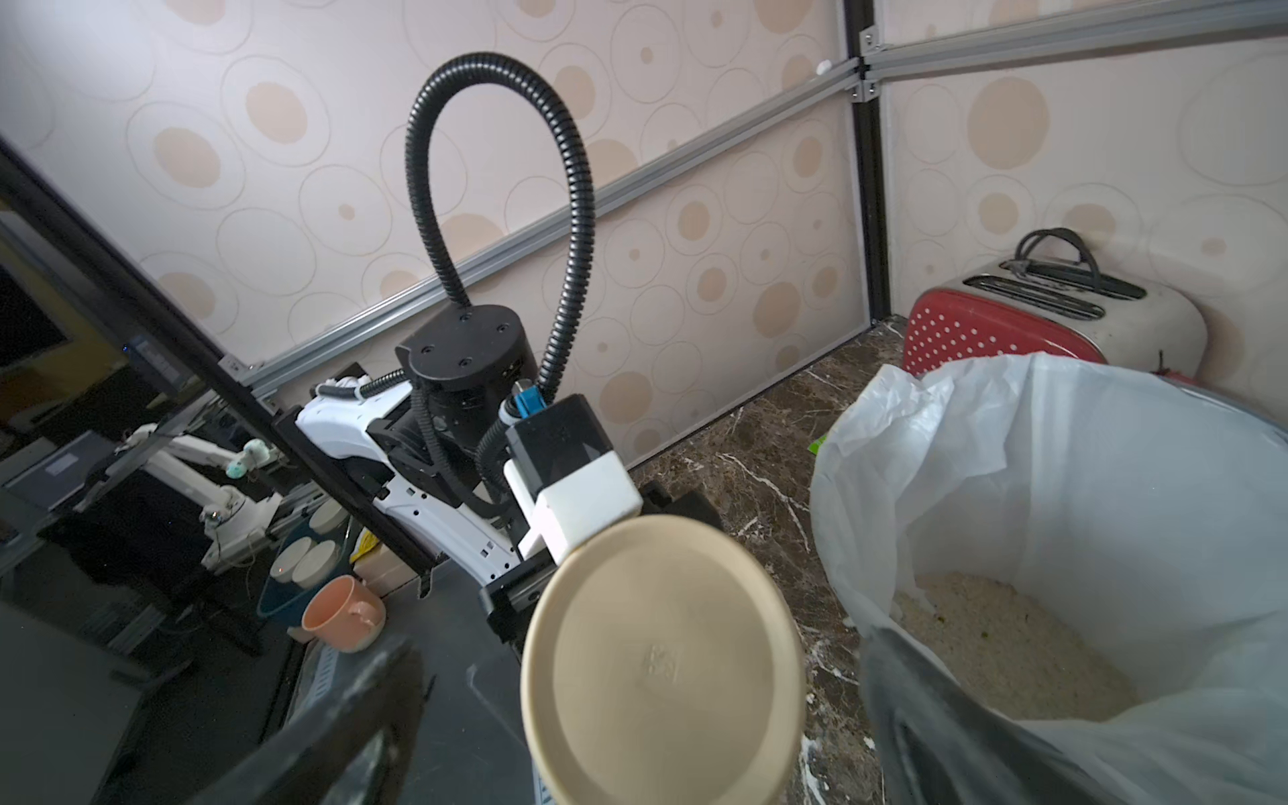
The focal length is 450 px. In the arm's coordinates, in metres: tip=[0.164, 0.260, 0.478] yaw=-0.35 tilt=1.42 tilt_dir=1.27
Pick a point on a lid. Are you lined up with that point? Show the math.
Lid: pixel (663, 663)
Spot straight below the gripper: (697, 735)
Gap right in the picture ≈ -0.005 m
Gap up in the picture ≈ 0.015 m
Picture right, in the arm's axes = (cos(yaw), sin(yaw)) = (cos(-0.35), sin(-0.35)) = (0.939, -0.343)
Picture up, in the arm's axes = (-sin(yaw), cos(yaw)) = (0.343, 0.939)
Move = gap right × picture right + gap up × picture up = -0.005 × (0.939, -0.343) + 0.015 × (0.343, 0.939) = (0.000, 0.016) m
Target = tip + move = (0.164, 0.260) + (0.000, 0.016) = (0.164, 0.276) m
Distance to move = √(0.000² + 0.016²) = 0.016 m
Lined up (within 0.02 m)? 0.016 < 0.02, so yes
